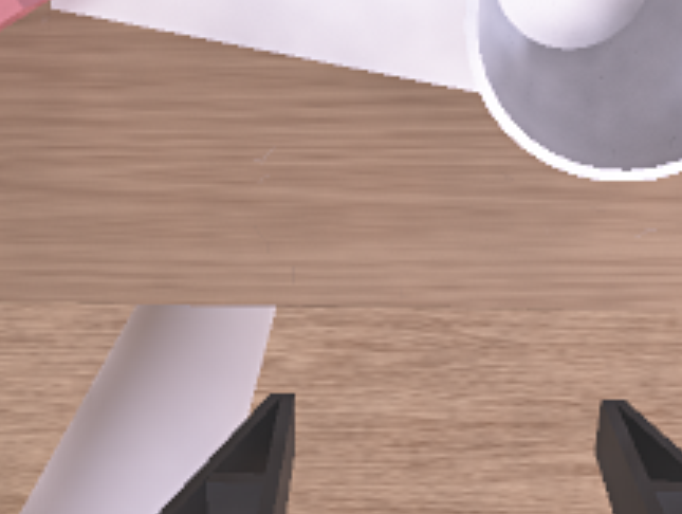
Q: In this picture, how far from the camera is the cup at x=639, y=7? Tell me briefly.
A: 31.1 cm or so.
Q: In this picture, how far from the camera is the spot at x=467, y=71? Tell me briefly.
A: 32.8 cm or so.
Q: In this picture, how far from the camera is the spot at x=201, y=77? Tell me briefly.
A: 33.6 cm or so.
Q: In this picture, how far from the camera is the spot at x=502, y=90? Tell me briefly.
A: 24.8 cm or so.
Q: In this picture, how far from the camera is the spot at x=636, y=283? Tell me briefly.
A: 36.0 cm or so.
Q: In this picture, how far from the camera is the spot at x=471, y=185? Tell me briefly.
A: 34.7 cm or so.
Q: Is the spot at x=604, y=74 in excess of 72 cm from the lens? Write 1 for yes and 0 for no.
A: 0
